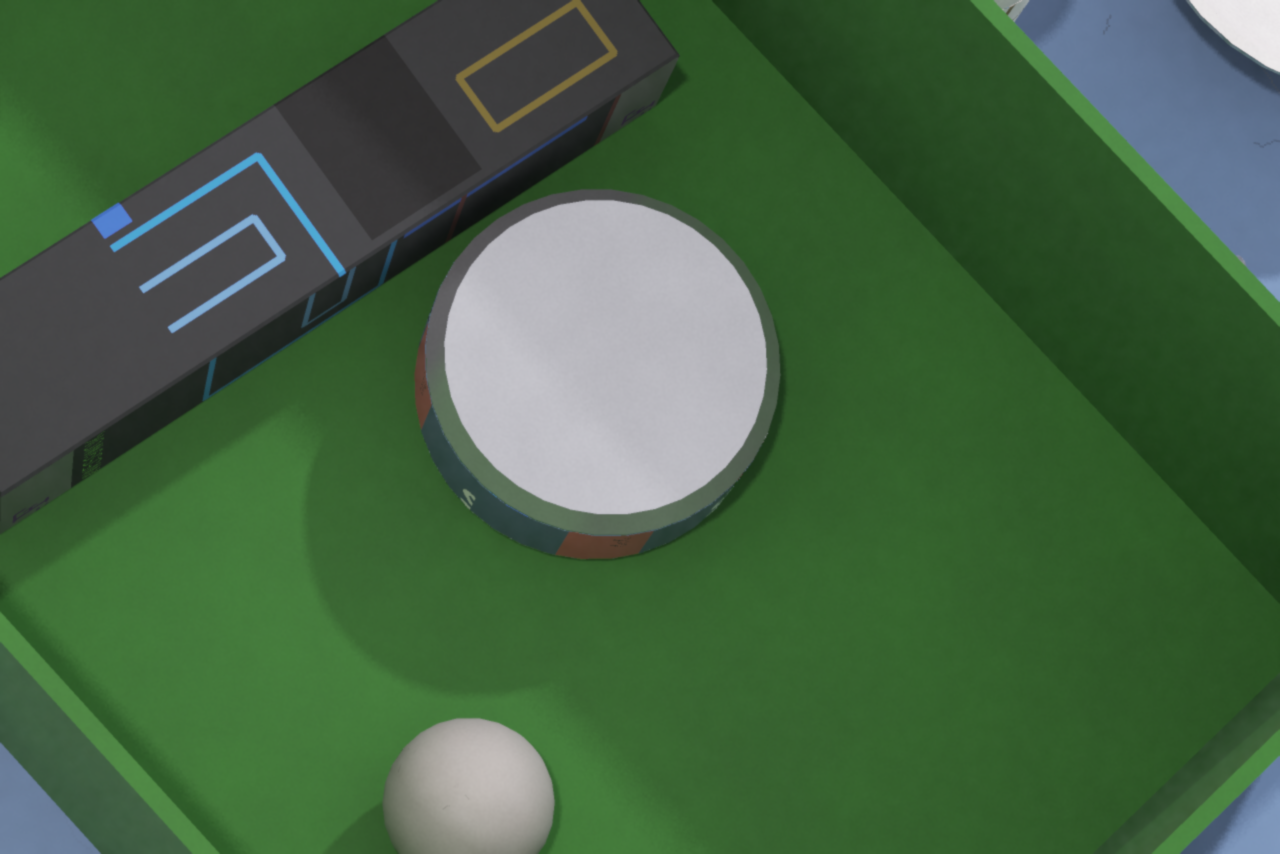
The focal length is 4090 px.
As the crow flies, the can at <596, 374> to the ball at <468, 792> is one hundred five millimetres.
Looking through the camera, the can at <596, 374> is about nine hundred sixty-four millimetres away.
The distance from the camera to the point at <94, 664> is nine hundred sixty-four millimetres.
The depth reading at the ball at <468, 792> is nine hundred thirty millimetres.
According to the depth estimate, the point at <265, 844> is nine hundred sixty millimetres from the camera.
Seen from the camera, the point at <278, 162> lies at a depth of nine hundred sixty millimetres.
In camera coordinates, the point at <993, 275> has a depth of one thousand ten millimetres.
